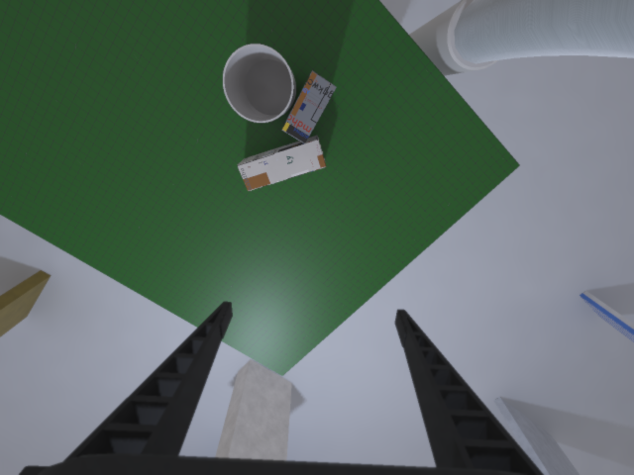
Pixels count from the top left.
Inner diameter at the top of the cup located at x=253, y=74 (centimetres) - 7.4 centimetres
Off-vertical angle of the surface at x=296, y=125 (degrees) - 90 degrees
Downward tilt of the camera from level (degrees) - 65 degrees
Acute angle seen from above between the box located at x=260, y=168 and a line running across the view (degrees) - 17 degrees
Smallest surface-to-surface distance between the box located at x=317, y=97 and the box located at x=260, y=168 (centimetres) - 0.5 centimetres
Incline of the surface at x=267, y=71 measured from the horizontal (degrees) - 0 degrees
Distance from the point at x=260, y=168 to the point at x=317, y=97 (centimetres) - 13.3 centimetres
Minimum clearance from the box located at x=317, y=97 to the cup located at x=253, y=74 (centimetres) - 0.5 centimetres
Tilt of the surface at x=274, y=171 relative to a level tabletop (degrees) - 0 degrees
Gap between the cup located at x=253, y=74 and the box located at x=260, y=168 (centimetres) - 4.2 centimetres
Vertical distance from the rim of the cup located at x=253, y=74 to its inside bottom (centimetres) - 10.5 centimetres
